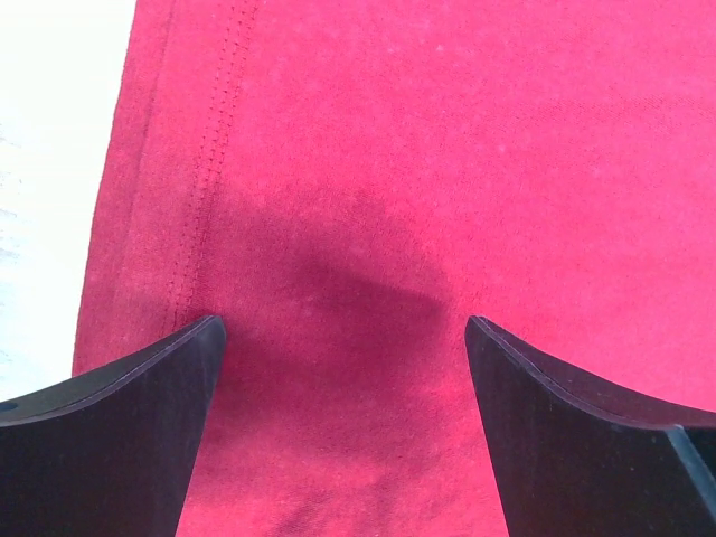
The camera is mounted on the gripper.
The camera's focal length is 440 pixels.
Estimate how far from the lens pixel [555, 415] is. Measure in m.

The depth is 0.083 meters.

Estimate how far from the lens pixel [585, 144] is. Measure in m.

The depth is 0.167 meters.

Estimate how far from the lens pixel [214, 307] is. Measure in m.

The depth is 0.150 meters.

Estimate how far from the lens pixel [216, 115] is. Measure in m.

The depth is 0.140 meters.

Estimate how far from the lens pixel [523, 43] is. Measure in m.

The depth is 0.156 meters.

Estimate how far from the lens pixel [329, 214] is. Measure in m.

The depth is 0.153 meters.

